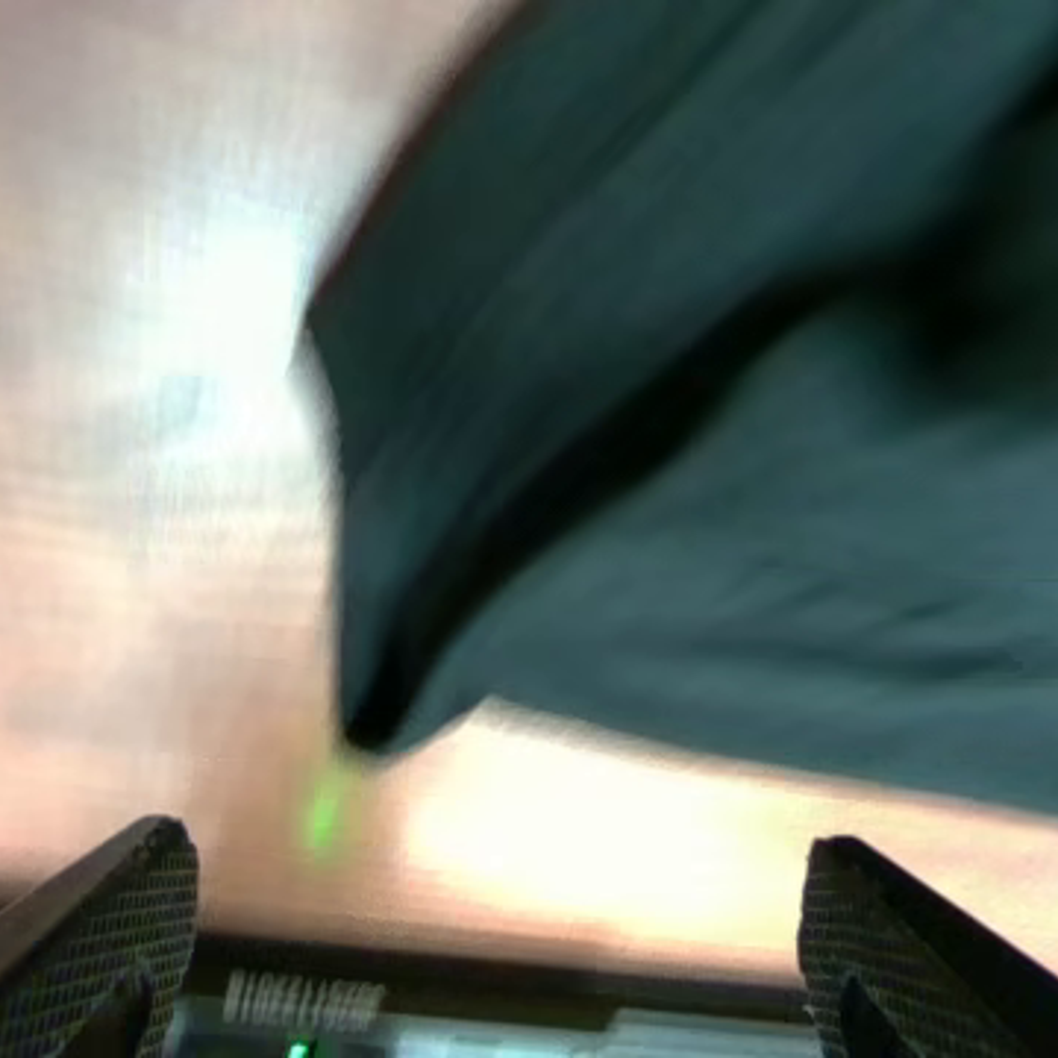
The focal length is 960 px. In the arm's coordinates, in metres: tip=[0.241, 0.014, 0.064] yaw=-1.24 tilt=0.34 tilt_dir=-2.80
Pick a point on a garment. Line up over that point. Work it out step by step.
Garment: pixel (877, 318)
Going straight down, the gripper lands at: (500, 400)
Error right in the picture ~ 0.055 m
Error up in the picture ~ 0.015 m
Picture right, in the arm's axes = (cos(yaw), sin(yaw)) = (cos(-1.24), sin(-1.24)) = (0.325, -0.946)
Picture up, in the arm's axes = (-sin(yaw), cos(yaw)) = (0.946, 0.325)
Move = error right * picture right + error up * picture up = 0.055 * (0.325, -0.946) + 0.015 * (0.946, 0.325) = (0.032, -0.047) m
Target = tip + move = (0.241, 0.014) + (0.032, -0.047) = (0.273, -0.033) m
Distance to move = sqrt(0.032**2 + (-0.047)**2) = 0.057 m
Lined up to begin with (within 0.02 m)? 0.057 >= 0.02, so no
